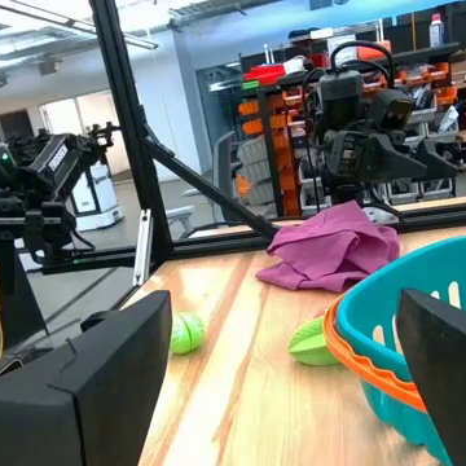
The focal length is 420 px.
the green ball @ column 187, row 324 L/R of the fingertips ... left
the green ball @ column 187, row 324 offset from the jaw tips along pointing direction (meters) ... 0.309
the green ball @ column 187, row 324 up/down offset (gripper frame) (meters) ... down by 0.202
